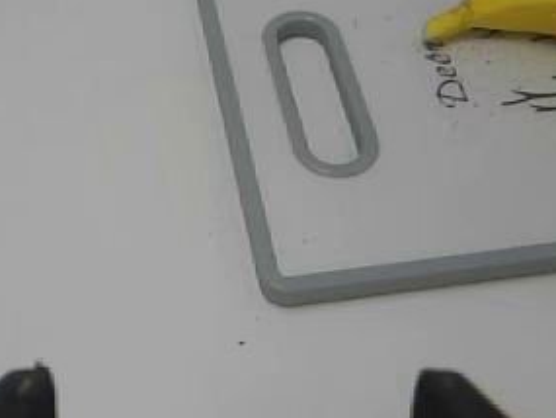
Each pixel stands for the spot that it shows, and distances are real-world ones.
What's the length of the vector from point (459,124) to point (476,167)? roughly 26 mm
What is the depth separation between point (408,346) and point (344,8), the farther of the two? roughly 113 mm
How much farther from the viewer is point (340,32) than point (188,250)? roughly 81 mm
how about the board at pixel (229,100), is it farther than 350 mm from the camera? yes
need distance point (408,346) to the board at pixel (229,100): roughly 148 mm
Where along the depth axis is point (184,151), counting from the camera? roughly 442 mm
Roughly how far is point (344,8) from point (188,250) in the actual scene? roughly 169 mm
